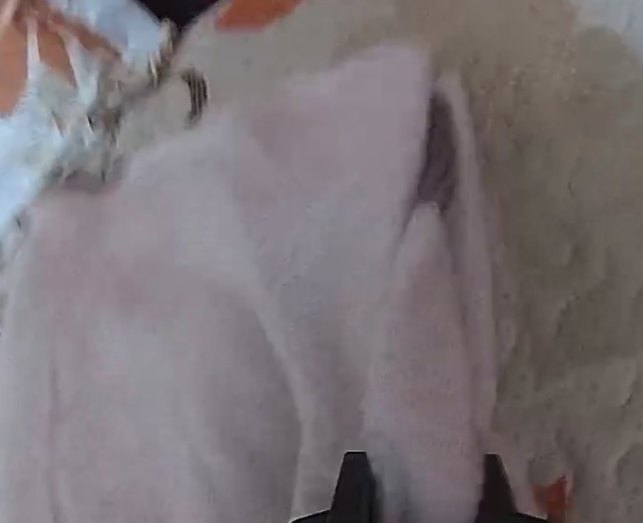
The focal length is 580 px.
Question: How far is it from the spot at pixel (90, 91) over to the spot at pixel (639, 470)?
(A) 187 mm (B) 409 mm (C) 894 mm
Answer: (B)

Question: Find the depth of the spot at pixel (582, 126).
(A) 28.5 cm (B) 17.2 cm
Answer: (B)

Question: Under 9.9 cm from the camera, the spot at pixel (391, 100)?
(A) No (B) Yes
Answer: (A)

